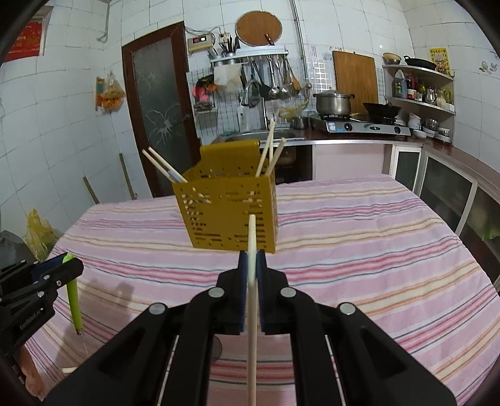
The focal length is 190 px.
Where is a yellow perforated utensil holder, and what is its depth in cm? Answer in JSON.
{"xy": [222, 190], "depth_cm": 27.0}
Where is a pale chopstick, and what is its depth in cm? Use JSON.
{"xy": [273, 123], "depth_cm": 29.9}
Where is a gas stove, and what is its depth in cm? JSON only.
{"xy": [330, 126], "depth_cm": 100.1}
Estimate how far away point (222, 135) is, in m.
1.452
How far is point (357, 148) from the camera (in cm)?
103.7
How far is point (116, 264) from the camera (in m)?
0.305
